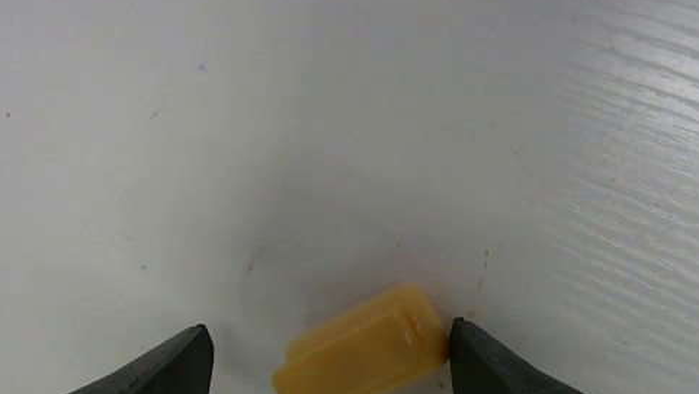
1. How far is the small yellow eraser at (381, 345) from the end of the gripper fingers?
1.4 cm
